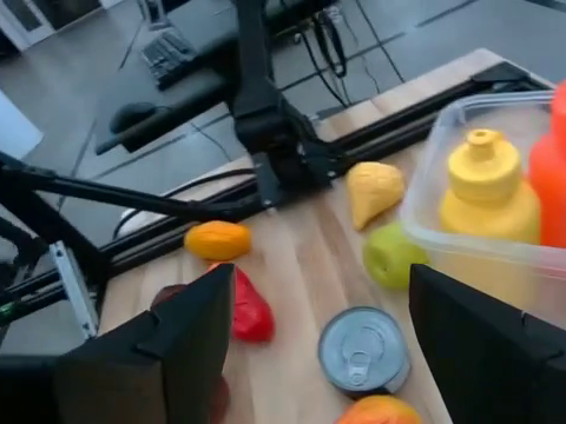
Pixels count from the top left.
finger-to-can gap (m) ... 0.29
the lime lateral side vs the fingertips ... right
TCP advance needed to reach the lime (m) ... 0.26
